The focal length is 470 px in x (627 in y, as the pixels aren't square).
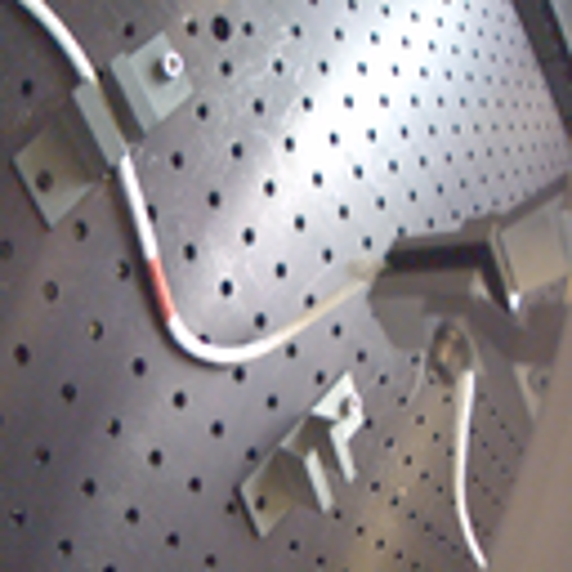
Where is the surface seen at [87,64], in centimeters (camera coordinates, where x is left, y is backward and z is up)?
(9.0, -18.7, 7.5)

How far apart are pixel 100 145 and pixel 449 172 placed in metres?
0.271

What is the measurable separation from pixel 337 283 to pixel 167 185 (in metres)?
0.114

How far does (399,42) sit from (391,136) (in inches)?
2.69

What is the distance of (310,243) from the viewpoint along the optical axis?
273 millimetres

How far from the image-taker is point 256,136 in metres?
0.250

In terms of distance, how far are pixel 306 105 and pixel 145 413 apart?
0.535 feet

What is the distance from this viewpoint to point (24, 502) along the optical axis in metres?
0.178

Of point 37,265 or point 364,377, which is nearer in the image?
point 37,265

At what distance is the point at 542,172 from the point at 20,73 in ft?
1.643

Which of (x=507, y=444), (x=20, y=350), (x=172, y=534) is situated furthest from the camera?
(x=507, y=444)

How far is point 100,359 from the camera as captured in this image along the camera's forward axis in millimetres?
201

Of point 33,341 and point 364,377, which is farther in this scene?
point 364,377

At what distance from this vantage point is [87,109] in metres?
0.174

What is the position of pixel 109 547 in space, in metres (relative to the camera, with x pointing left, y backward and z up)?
(0.087, -0.201, -0.093)

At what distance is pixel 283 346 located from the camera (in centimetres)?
26.2

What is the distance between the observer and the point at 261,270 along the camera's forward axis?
253 mm

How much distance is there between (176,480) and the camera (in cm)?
22.3

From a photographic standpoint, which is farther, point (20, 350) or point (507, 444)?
point (507, 444)

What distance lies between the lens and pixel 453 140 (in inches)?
14.19

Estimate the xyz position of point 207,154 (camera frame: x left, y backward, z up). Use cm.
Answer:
(4.2, -23.3, 5.2)

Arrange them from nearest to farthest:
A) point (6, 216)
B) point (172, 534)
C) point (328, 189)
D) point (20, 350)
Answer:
point (6, 216), point (20, 350), point (172, 534), point (328, 189)

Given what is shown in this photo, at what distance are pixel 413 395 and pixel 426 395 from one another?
1.7cm
